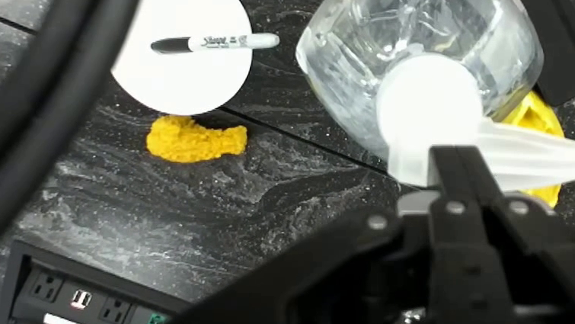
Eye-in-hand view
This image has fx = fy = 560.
<question>how far is pixel (269,97) from pixel (364,222) in real life
[A] 31.0 in [B] 62.7 in [C] 15.3 in</question>
<answer>C</answer>
<question>What depth does the camera see pixel (105,116) at?
[A] 40.7 in [B] 20.8 in</question>
<answer>B</answer>
<question>In this picture, how far from the camera is pixel (364,222)?
[A] 7.1 in [B] 4.7 in</question>
<answer>B</answer>
<question>Estimate the camera's range to pixel (269,97).
[A] 9.7 in [B] 19.7 in</question>
<answer>B</answer>
<question>Say which is more distant from the camera: pixel (210,229) or pixel (541,218).
[A] pixel (541,218) [B] pixel (210,229)</question>
<answer>B</answer>
<question>Work out how far pixel (362,251) is from the camera's viewpoint.
[A] 2.8 in [B] 10.7 in [C] 4.4 in [D] 6.8 in</question>
<answer>C</answer>
